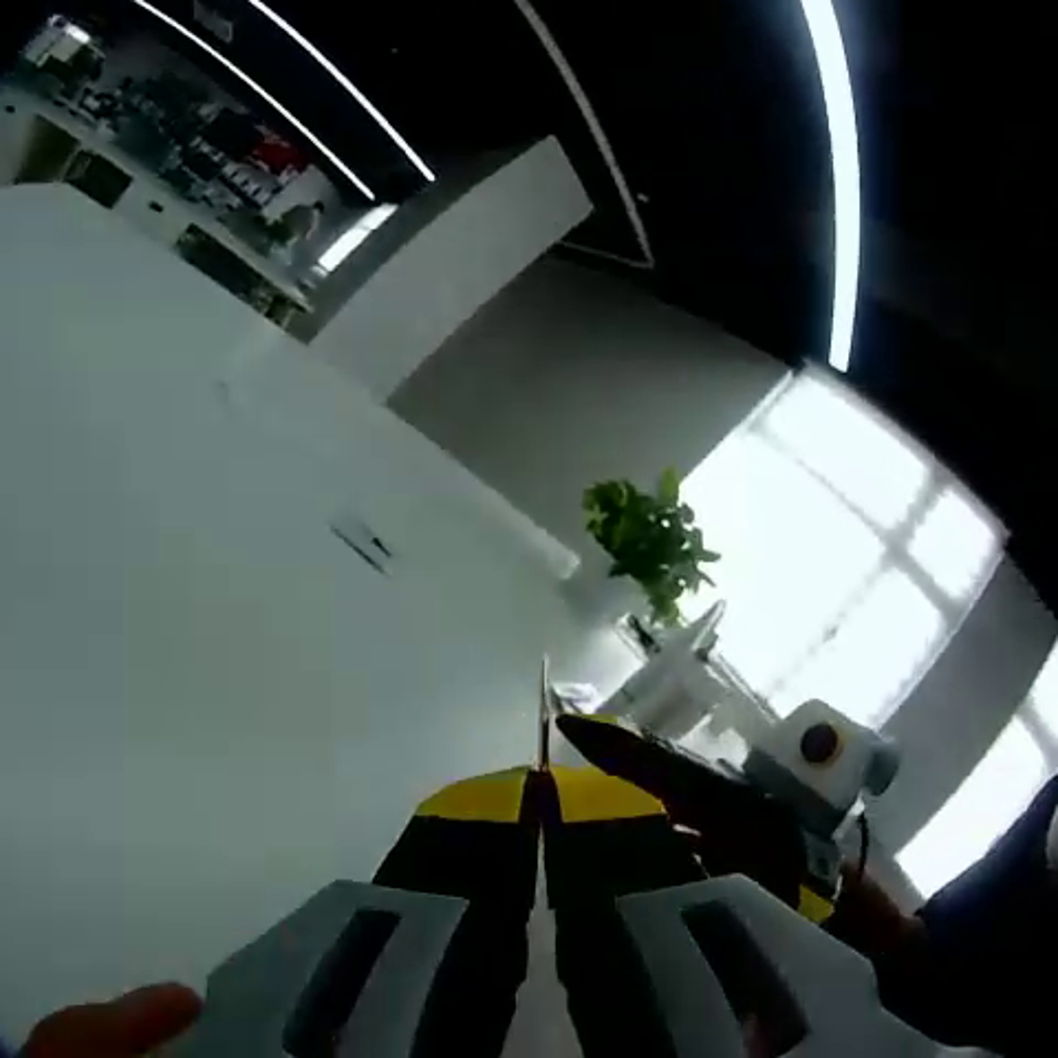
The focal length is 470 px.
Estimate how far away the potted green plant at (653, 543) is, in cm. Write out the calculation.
Real span ≈ 31.4 cm
Edges: (620, 479), (682, 599)
Apparent span = √((682 − 620)² + (599 − 479)²) = 135 px
Depth = focal length × real span / apparent span = 470 × 31.4 / 135 = 109.3 cm
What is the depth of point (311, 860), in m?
0.119
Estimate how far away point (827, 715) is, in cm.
21.7
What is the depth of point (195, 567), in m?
0.179
